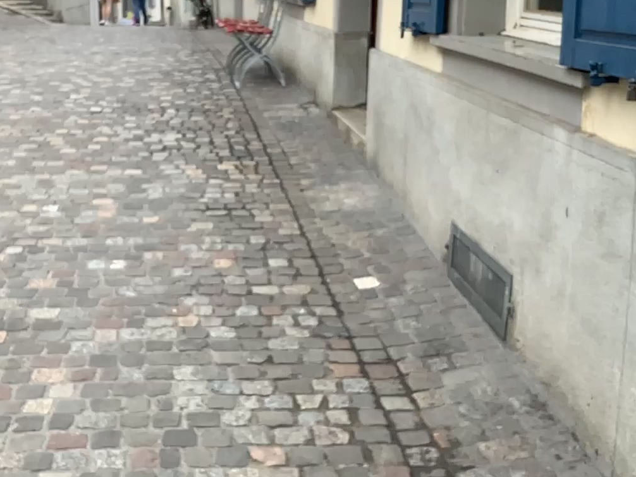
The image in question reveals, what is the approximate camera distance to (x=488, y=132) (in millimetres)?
3454

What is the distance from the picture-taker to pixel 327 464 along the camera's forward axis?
274cm

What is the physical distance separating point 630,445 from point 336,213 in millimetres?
2580

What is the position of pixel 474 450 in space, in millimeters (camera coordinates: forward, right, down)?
(2810, 419, 573)

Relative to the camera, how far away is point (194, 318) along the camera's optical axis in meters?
3.64

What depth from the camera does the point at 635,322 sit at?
2.44 meters

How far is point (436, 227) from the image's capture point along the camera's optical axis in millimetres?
4206

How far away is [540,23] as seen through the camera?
3971 mm

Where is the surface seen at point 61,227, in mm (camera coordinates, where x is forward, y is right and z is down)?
(4547, -1169, -48)

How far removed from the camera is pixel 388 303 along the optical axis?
3808mm

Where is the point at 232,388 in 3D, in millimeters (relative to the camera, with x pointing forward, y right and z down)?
(3130, -265, 463)

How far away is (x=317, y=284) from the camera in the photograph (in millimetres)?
4003

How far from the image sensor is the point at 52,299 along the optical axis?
3747 millimetres
